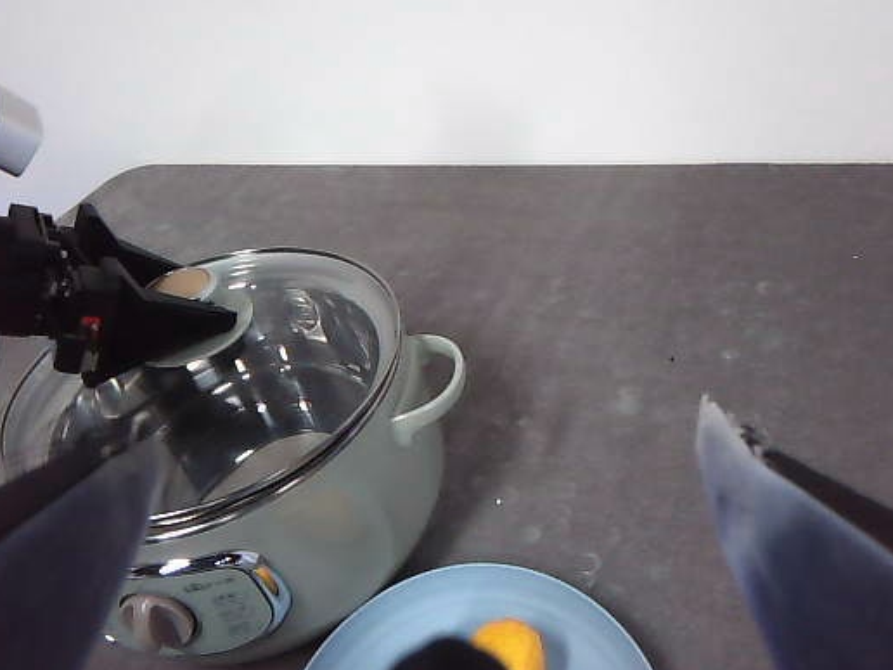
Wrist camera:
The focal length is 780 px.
Sharing only one half of the picture, right or left, which half would mostly show the light-blue plate @ 592,662? Answer: right
Would the light-blue plate @ 592,662 be on the left or right hand side of a person looking over the camera's shoulder? Answer: right
